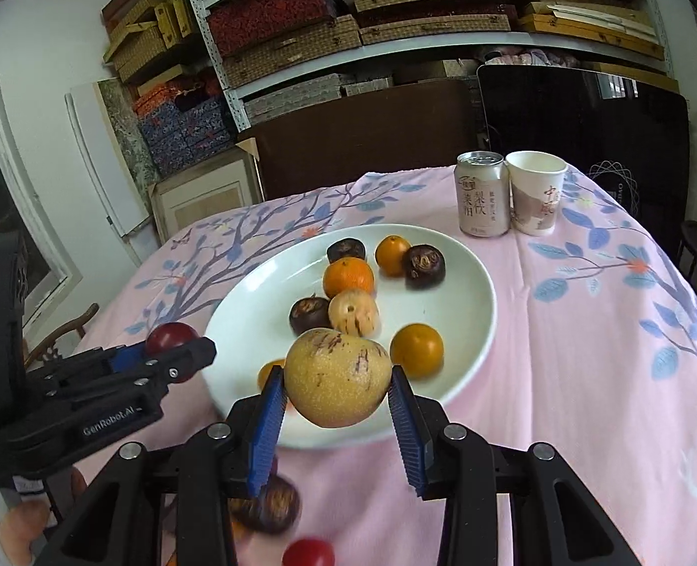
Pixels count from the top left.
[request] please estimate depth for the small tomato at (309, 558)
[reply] about 0.112m
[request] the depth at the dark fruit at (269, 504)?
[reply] about 0.138m
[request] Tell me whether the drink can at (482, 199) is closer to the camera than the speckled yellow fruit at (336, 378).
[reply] nope
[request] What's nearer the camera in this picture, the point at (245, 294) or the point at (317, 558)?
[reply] the point at (317, 558)
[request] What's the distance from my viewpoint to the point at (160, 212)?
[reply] about 1.293m
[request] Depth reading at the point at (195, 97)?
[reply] about 1.211m
